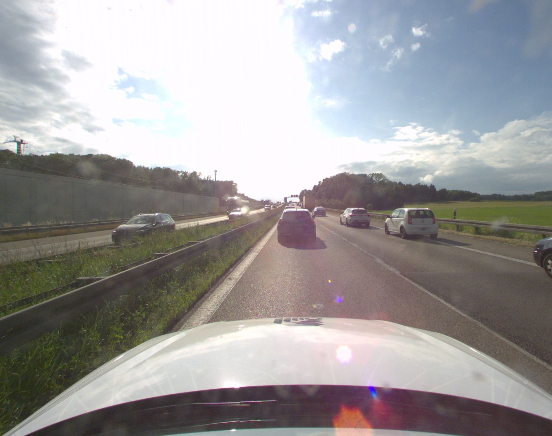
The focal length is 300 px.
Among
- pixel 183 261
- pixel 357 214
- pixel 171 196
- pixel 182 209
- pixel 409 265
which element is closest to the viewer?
pixel 183 261

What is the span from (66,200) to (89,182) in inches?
178

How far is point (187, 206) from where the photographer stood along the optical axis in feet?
238

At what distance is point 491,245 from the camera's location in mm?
10796

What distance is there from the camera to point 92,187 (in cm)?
3865

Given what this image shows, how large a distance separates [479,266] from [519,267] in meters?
1.04

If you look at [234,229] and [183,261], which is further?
[234,229]

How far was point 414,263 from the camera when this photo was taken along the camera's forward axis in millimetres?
7732

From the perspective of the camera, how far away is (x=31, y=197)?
30.0 metres

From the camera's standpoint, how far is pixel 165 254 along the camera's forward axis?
597 centimetres

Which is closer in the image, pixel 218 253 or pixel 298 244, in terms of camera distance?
pixel 218 253

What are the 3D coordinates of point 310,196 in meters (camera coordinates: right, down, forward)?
(8.95, -5.53, 75.59)

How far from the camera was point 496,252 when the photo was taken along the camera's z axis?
9.31 meters

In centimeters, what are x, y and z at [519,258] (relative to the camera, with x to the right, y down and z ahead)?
(707, 115, 823)

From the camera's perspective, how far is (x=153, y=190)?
5502 centimetres

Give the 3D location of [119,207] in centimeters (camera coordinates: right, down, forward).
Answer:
(-2248, -157, 4443)

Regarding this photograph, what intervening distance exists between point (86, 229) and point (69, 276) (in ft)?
91.4

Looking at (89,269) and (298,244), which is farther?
(298,244)

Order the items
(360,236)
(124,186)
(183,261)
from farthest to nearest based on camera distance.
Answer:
1. (124,186)
2. (360,236)
3. (183,261)

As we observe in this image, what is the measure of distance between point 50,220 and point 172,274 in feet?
112

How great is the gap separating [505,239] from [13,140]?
68009 millimetres

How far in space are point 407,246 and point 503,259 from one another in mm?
3285

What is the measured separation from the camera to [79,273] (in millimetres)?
4770
